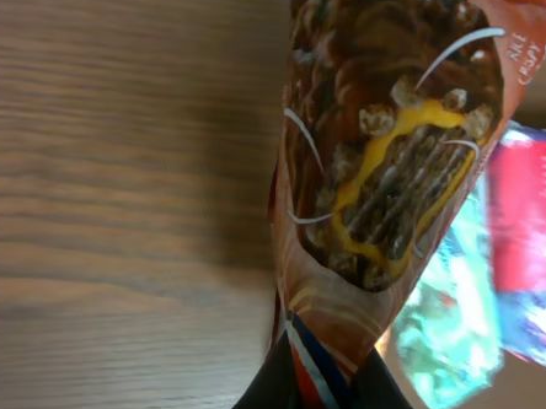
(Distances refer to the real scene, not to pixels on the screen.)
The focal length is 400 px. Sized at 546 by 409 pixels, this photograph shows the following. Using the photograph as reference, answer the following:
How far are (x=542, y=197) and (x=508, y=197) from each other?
0.051 feet

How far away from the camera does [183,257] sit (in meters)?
0.22

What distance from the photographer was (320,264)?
6.8 centimetres

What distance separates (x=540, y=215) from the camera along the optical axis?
181 millimetres

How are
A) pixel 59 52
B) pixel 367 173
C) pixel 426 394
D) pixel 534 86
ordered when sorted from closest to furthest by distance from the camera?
1. pixel 367 173
2. pixel 426 394
3. pixel 59 52
4. pixel 534 86

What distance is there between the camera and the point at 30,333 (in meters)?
0.20

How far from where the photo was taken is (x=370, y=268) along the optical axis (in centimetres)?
6.5

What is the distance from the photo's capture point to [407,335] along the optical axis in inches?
7.99

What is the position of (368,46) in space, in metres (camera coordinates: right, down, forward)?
(0.016, -0.026, 0.064)

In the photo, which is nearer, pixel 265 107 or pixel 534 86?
pixel 265 107

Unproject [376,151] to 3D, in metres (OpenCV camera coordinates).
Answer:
(0.017, -0.009, 0.064)

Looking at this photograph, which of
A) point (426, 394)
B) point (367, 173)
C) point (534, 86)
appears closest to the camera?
point (367, 173)

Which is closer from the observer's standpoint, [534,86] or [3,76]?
[3,76]

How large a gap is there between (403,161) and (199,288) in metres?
0.17

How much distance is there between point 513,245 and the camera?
18.7 centimetres

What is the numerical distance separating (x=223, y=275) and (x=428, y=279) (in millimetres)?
107

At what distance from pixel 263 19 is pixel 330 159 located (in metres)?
0.19

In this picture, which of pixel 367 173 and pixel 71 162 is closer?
pixel 367 173

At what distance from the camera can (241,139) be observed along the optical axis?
0.734ft

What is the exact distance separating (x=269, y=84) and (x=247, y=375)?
0.16m

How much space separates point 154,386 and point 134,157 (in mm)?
117

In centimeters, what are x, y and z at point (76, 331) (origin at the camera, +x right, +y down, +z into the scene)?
(-9.5, 6.2, 20.8)

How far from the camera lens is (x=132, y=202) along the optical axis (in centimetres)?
21.5
